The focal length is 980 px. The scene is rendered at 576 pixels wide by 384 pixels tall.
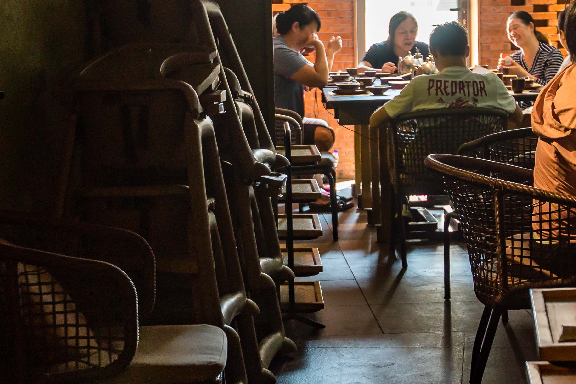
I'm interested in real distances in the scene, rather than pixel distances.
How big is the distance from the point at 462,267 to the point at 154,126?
2810 millimetres

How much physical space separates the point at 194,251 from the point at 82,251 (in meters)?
0.33

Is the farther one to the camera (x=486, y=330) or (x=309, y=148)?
(x=309, y=148)

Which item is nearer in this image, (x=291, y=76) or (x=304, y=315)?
(x=304, y=315)

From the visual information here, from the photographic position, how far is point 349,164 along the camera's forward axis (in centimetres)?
1140

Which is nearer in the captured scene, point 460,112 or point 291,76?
point 460,112

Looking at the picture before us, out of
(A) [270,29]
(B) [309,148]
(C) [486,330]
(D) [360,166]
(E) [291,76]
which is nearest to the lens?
(C) [486,330]

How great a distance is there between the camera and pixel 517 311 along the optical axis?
15.1 feet

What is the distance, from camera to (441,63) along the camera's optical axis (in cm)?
538

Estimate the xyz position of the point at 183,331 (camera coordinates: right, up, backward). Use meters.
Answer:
(-0.26, -0.35, -2.55)

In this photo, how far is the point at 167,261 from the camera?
2.96 meters

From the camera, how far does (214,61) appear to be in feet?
10.7

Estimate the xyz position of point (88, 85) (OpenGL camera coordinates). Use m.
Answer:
(-0.59, 0.32, -2.99)

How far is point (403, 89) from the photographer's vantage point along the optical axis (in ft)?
17.9

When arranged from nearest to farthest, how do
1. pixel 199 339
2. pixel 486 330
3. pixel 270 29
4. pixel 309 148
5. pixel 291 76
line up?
pixel 199 339 → pixel 486 330 → pixel 270 29 → pixel 309 148 → pixel 291 76

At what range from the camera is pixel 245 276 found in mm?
3439

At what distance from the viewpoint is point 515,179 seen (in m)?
3.15

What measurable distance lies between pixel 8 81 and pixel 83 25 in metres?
0.76

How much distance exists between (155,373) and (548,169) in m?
1.25

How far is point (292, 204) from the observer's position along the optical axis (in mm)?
4975

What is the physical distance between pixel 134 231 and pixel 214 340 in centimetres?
62

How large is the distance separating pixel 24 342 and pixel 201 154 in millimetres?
857

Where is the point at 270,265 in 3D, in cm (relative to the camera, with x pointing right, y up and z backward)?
(-6, -27, -363)
